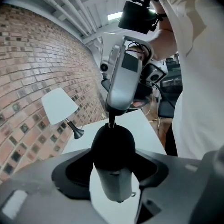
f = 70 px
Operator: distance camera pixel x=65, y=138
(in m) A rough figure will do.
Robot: Close to 0.46 m.
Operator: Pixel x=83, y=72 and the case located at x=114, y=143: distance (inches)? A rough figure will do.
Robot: Roughly 55 in.
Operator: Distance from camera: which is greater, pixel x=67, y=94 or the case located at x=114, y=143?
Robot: The farther one is pixel x=67, y=94.
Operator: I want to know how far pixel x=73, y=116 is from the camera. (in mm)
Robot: Depth: 614 mm.
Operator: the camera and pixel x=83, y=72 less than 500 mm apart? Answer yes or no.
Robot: No.
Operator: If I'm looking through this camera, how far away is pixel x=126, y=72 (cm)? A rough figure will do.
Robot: Around 6 cm.
